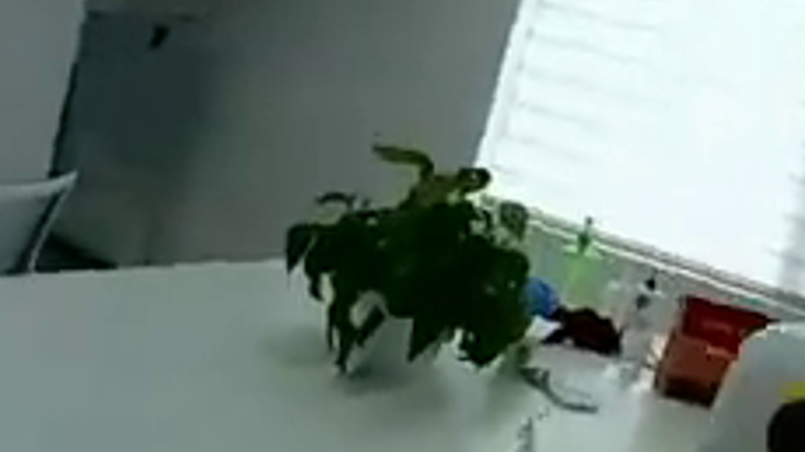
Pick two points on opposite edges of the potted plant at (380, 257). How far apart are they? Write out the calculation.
True span ≈ 36.5 cm
Edges: (288, 257), (523, 257)
Span in pixels = 523 − 288 = 235 px
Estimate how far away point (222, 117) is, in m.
3.048
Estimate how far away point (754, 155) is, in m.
2.376
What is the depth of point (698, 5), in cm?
239.0
